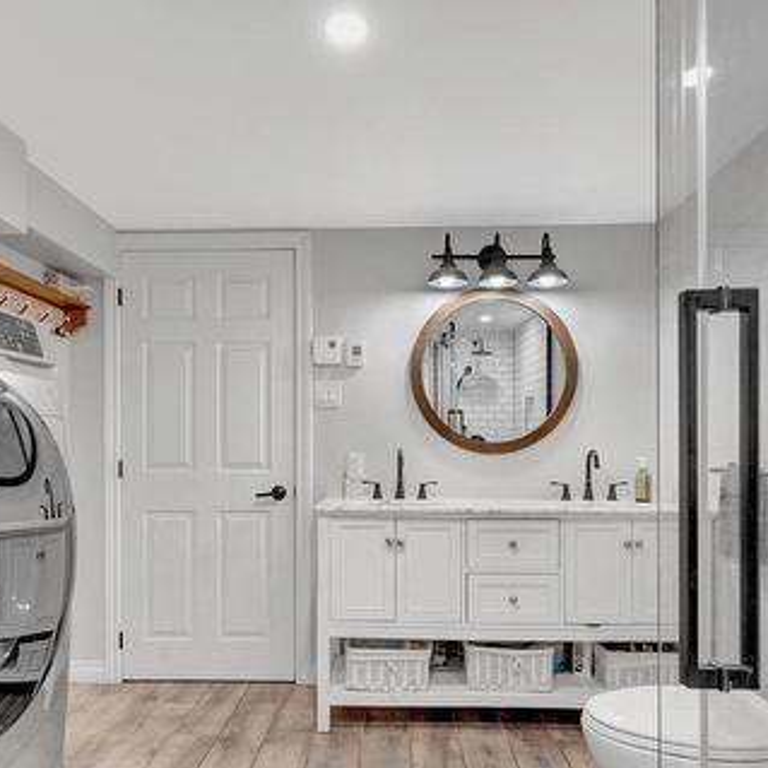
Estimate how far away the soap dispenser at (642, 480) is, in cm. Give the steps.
Opposite edges: (643, 457), (642, 503)
True size ≈ 20.3 cm
Size in the image = √((643 - 642)² + (503 - 457)²) = 46 px
Focal length ≈ 700 px
Distance from the camera = focal length × true size / size in the image = 700 × 20.3 / 46 = 308.9 cm
